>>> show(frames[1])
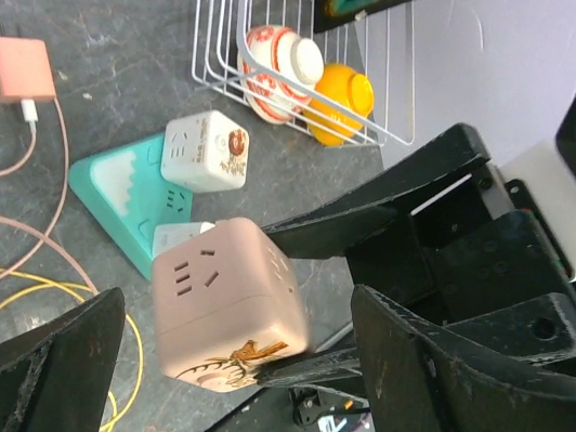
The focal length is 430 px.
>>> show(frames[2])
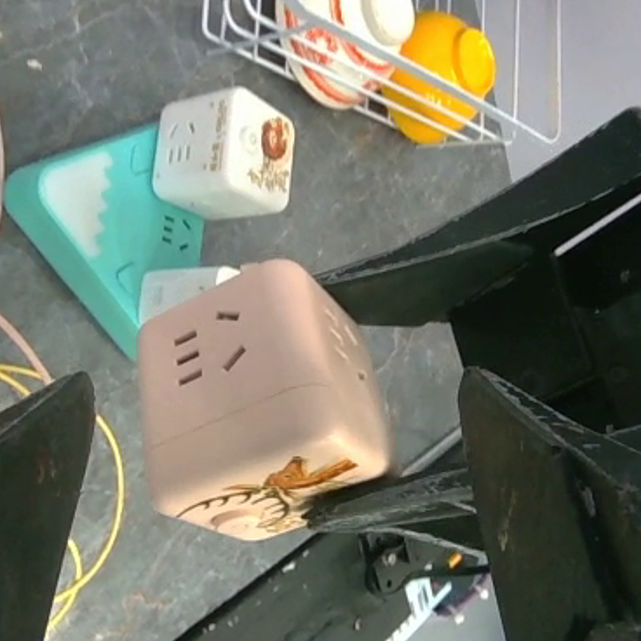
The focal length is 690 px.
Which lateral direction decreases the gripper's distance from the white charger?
left
